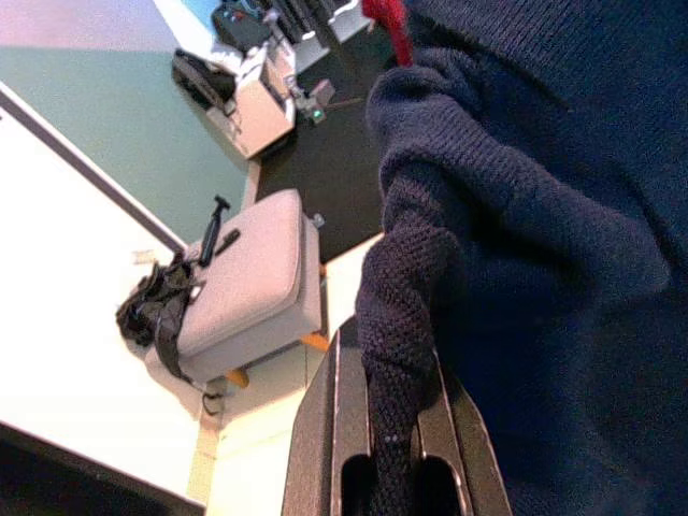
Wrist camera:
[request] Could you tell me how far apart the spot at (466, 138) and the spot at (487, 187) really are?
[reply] It comes to 10 mm.
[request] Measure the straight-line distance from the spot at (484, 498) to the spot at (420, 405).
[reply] Just about 18 mm.
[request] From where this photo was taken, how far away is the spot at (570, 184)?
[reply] 91 mm or so.
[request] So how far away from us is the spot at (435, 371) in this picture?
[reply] I'd say 74 mm.
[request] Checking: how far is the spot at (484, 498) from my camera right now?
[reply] That's 69 mm.
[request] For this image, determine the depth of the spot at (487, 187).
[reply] The camera is 77 mm from the spot at (487, 187).
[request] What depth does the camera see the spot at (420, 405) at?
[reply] 70 mm from the camera.
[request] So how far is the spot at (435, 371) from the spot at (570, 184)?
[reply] I get 50 mm.
